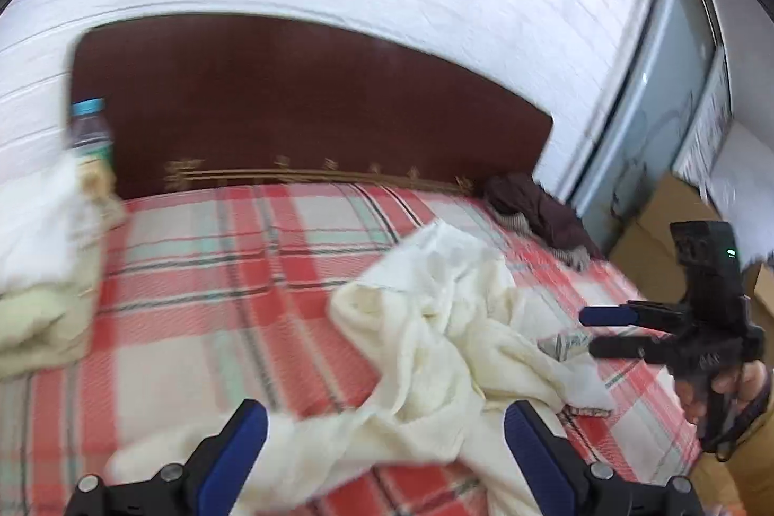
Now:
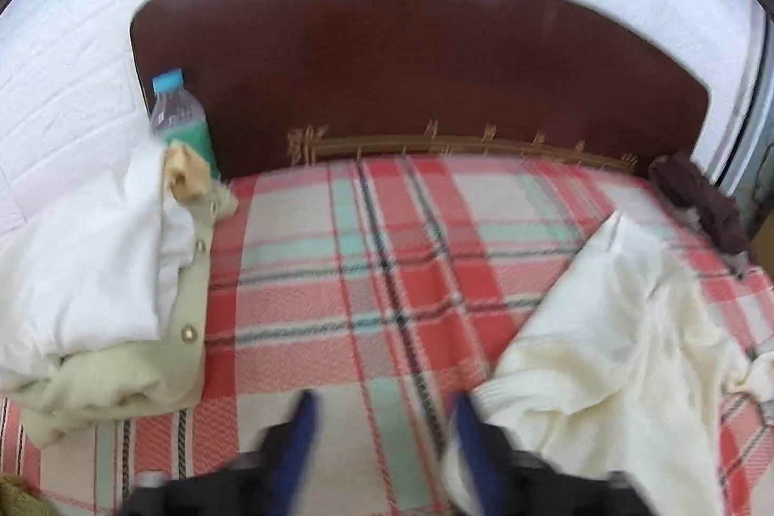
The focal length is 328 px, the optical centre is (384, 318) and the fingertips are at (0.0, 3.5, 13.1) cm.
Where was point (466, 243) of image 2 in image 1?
[295, 244]
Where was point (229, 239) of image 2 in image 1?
[116, 242]
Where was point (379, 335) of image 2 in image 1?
[220, 304]
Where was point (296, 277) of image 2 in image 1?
[163, 267]
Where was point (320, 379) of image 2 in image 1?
[175, 334]
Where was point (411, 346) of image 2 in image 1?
[243, 310]
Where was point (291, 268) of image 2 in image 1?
[160, 261]
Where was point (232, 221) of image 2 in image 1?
[119, 230]
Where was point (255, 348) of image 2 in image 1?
[129, 314]
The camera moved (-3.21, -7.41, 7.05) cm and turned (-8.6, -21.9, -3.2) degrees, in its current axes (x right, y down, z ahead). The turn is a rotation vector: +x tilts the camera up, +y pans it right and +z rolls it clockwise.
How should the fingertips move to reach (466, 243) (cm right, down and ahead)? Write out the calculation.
Match in image 1: (295, 244)
Lens distortion: small
Corrected for the turn = (295, 244) rotated by (8.6, 21.9, 3.2) degrees = (427, 191)
Shift in y = 191 - 243 = -52 px
Pixels from centre = 191 - 318 = -127 px
Depth = (focal length * move down - pixels from centre * move ahead) / shift = (328 * (-7.41) - (-127) * 7.05) / (-52) = (-2430.48 - (-895.35)) / (-52) = -1535.13 / (-52) = 29.5 cm
Right of the camera ≈ 7.8 cm
Down from the camera ≈ -7.1 cm
Offset = (right, down, depth) - fingertips = (7.8, -7.1, 29.5) - (0.0, 3.5, 13.1) = (7.8, -10.6, 16.4) cm
Between the fingers? no
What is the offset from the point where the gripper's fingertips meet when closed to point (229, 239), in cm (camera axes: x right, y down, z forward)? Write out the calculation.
Match in image 1: (116, 242)
Lens distortion: too large to triangulate
Depth by eye ≈ 28.5 cm
Right of the camera ≈ -14.9 cm
Down from the camera ≈ -7.6 cm
Offset = (right, down, depth) - fingertips = (-14.9, -7.6, 28.5) - (0.0, 3.5, 13.1) = (-14.9, -11.1, 15.4) cm
Between the fingers? no
